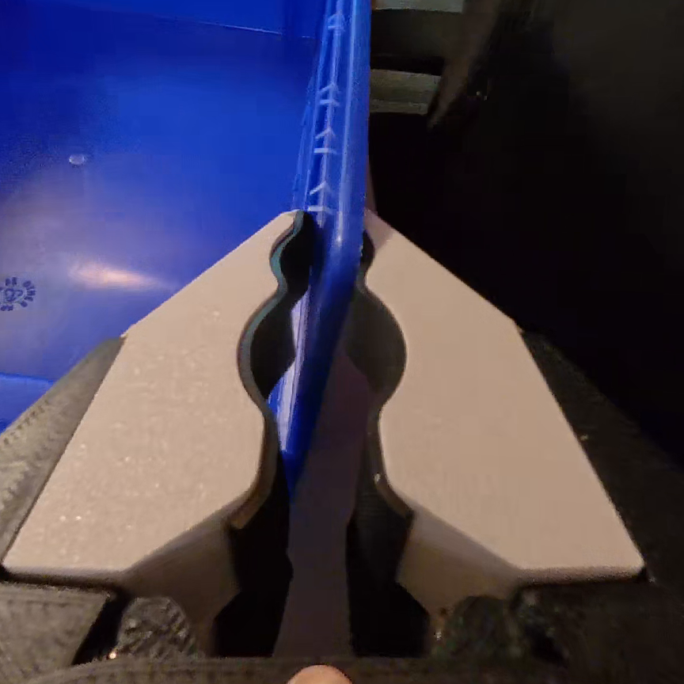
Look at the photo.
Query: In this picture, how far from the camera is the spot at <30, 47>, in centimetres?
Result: 30.2 centimetres
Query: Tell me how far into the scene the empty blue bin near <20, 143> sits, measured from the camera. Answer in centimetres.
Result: 26.0 centimetres
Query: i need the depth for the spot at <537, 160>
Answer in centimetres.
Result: 29.5 centimetres
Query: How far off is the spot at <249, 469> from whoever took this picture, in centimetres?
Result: 7.7 centimetres
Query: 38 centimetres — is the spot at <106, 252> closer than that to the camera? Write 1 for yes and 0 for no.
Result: 1
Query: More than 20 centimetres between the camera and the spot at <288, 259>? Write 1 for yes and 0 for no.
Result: 0
